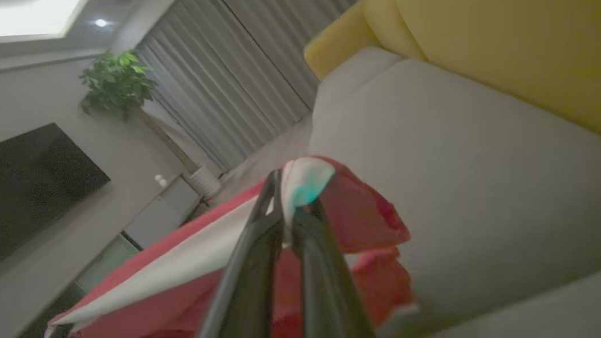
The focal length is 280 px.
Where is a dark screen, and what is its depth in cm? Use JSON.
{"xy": [6, 196], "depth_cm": 189.2}
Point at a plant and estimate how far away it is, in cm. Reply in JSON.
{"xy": [116, 82], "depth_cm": 296.5}
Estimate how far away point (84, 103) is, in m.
2.877
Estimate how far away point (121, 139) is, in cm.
306.0
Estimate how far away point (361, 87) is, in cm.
131.9
